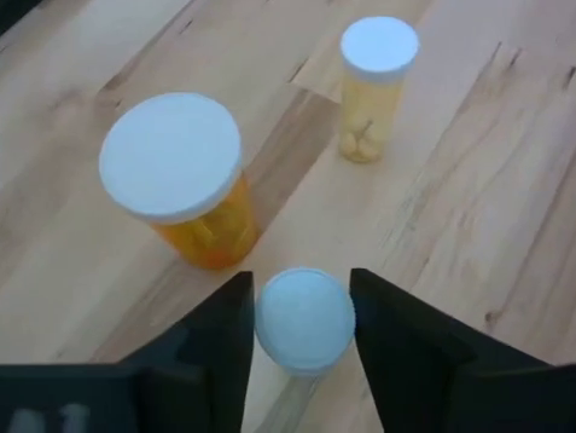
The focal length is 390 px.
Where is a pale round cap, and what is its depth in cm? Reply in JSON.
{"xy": [170, 154], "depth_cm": 12.1}
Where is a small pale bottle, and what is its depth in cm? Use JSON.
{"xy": [379, 40], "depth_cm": 13.5}
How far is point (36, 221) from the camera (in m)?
0.193
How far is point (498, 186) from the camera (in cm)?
17.3
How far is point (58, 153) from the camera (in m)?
0.209
